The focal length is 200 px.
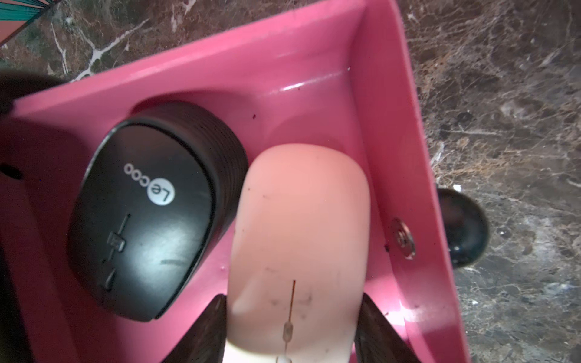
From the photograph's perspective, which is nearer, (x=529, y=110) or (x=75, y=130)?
(x=75, y=130)

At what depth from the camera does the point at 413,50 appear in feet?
0.569

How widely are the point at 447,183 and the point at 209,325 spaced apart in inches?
7.98

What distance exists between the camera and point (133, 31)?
25.4 cm

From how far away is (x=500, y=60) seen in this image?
0.518 ft

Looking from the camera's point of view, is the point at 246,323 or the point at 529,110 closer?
the point at 246,323

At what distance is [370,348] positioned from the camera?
2.86 inches

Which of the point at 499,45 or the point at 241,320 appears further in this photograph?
the point at 499,45

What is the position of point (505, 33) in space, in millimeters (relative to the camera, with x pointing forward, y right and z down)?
(155, 167, -109)

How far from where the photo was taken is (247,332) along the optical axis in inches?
2.93

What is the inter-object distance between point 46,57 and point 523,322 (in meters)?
0.646

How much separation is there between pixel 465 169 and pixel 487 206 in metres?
0.034

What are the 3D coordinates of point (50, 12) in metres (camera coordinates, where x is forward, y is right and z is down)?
(0.294, -0.343, -0.235)

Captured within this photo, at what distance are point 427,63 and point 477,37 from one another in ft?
0.119

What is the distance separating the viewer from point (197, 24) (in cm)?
22.9

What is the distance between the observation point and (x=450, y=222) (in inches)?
2.90

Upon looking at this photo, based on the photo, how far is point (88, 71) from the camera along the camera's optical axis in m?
0.285

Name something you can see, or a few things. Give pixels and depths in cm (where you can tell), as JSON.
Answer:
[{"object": "black mouse", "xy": [142, 220]}, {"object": "pink drawer", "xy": [314, 63]}, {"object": "round knob", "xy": [465, 229], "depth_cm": 7.3}, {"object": "pale mouse", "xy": [302, 220]}]
